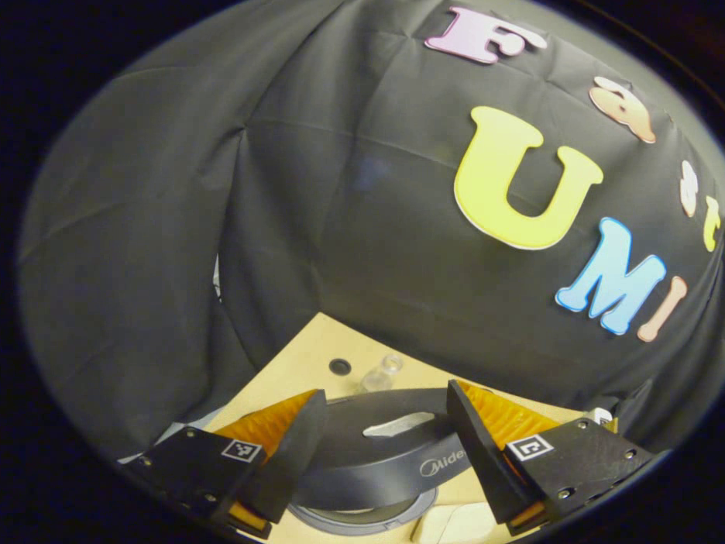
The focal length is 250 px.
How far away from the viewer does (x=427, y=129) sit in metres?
0.493

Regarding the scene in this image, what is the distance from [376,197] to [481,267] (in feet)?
1.116

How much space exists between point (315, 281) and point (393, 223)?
0.335 m

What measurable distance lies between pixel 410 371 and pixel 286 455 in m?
0.679

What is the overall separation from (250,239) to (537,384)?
117.9 centimetres

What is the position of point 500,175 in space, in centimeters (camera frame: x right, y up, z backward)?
(31.9, 26.3, -47.7)

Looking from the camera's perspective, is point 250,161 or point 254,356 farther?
point 254,356

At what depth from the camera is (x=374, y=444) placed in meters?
0.110

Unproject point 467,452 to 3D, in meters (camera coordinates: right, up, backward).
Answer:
(0.049, -0.101, -0.082)

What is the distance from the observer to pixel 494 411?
0.314ft

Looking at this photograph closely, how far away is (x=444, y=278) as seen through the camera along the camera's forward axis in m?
0.632

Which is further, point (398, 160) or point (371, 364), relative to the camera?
point (371, 364)

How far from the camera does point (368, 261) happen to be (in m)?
0.687

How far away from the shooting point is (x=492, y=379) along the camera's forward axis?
710 mm

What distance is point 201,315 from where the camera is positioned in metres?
0.730

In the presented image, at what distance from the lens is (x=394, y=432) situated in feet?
0.394

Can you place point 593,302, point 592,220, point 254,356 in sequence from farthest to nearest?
point 254,356 → point 593,302 → point 592,220

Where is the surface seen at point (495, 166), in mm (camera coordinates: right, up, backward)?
(305, 286, -474)

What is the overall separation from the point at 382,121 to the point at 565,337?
2.949 ft

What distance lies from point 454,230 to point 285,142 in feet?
1.762

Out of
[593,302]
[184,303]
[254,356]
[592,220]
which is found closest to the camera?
[592,220]

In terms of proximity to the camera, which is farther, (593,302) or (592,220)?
(593,302)

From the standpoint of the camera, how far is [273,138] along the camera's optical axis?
58.5cm
